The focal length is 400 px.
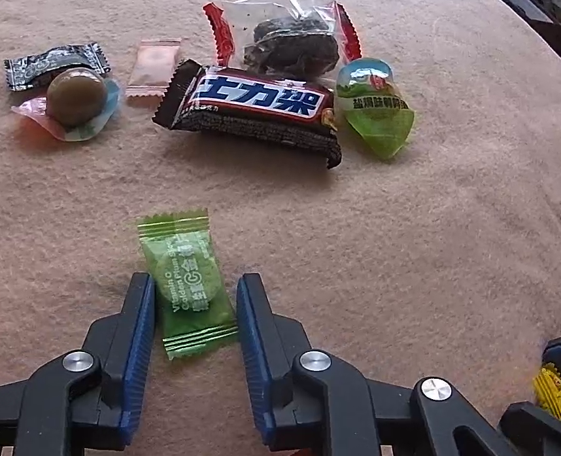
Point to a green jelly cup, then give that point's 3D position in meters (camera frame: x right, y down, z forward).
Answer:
[376, 110], at (0.046, -0.053, 0.179)

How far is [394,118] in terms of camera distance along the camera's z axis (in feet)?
0.594

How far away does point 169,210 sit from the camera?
14.1cm

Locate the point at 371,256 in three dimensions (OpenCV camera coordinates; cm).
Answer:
(3.5, 1.1, 15.0)

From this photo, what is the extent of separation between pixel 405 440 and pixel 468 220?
123 millimetres

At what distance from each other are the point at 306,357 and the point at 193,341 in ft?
0.142

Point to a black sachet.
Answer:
(54,63)

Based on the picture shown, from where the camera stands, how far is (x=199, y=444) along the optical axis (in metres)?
0.102

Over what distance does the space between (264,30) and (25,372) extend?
0.174 meters

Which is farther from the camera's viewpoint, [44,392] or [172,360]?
[172,360]

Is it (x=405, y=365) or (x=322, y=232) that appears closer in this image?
(x=405, y=365)

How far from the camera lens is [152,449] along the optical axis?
0.320 feet

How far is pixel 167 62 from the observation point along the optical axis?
0.179 metres

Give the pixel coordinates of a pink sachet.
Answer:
(153, 66)

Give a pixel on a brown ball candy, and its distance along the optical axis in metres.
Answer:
(75, 101), 0.144 metres

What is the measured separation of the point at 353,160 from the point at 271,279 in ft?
0.237

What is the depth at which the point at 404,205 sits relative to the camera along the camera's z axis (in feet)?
0.552

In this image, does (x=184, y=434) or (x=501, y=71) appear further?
(x=501, y=71)

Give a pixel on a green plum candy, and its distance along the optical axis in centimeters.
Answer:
[188, 285], 11.9 centimeters

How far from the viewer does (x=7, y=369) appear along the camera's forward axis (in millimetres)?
96

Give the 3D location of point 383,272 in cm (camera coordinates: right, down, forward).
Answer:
(3.9, 1.7, 14.7)

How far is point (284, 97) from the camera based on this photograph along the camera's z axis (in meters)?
0.160
